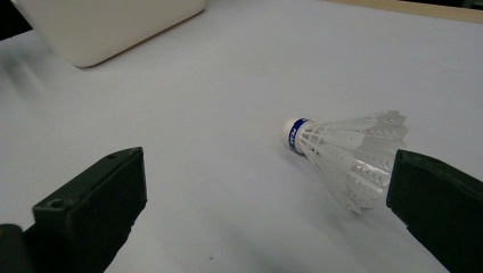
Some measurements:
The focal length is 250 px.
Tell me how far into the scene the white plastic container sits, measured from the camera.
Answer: ~314 millimeters
